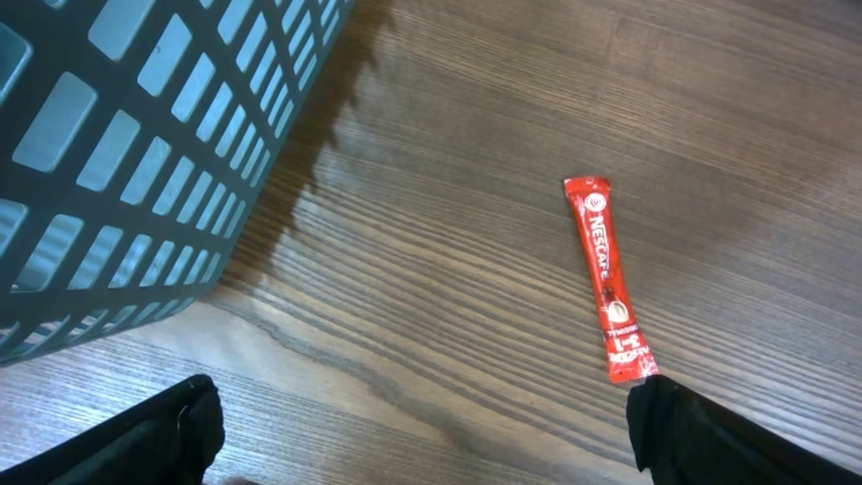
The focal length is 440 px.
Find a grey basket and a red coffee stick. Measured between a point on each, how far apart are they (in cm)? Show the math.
Grey basket: pixel (154, 86), depth ≈ 14.9 cm
Red coffee stick: pixel (633, 364), depth ≈ 31.5 cm
Offset in the image plane ≈ 27.9 cm
Depth offset = 31.5 − 14.9 = 16.6 cm
Distance = √(offset in the image plane² + depth offset²) = √(27.9² + 16.6²) = 32.5 cm
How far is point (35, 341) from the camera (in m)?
0.154
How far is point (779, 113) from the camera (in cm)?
35.9
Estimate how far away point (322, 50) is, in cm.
30.6
